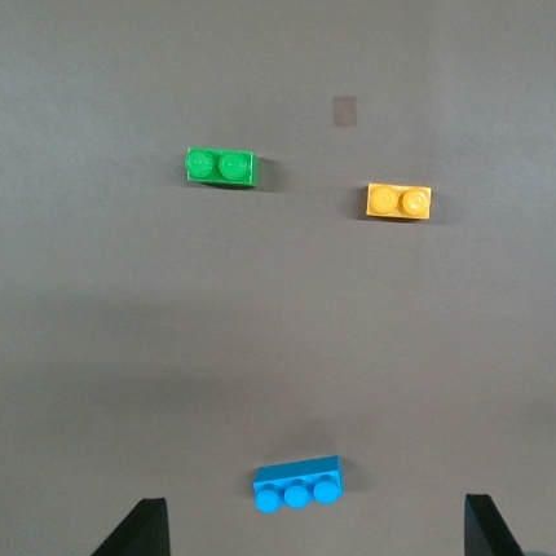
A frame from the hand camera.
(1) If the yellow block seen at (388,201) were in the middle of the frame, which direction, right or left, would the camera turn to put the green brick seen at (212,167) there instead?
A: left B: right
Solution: A
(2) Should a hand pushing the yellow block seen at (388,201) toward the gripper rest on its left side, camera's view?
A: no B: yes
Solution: A
